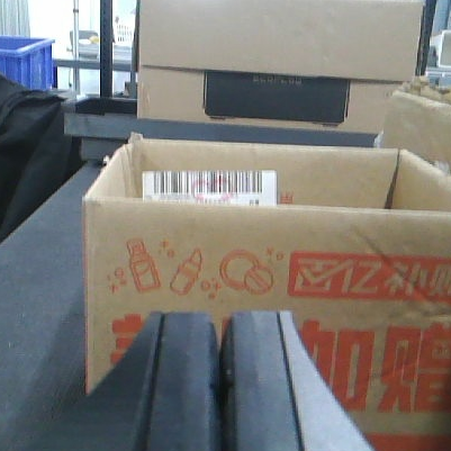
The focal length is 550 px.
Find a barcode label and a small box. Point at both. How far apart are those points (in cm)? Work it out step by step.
Barcode label: pixel (234, 187), depth: about 36.4 cm
Small box: pixel (236, 57), depth: about 89.8 cm
Difference across the image: about 21.6 cm
Depth difference = 89.8 - 36.4 = 53.4 cm
Distance = sqrt(difference across the image^2 + depth difference^2) = sqrt(21.6^2 + 53.4^2) = 57.6 cm
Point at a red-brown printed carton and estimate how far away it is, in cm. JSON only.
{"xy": [381, 251], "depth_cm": 23.0}
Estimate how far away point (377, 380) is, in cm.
24.7
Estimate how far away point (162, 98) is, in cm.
92.3
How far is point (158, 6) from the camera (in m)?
0.876
